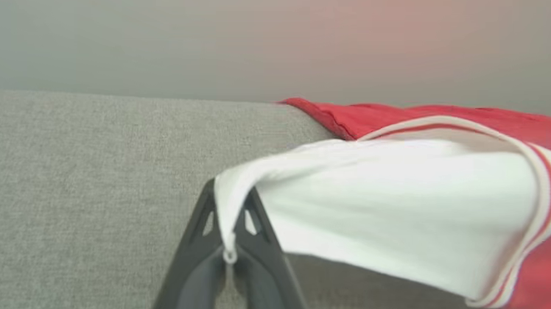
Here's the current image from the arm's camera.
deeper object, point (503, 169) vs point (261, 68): point (261, 68)
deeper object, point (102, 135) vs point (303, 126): point (303, 126)
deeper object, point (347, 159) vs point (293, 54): point (293, 54)
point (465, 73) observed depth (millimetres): 577
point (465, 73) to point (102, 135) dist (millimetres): 534
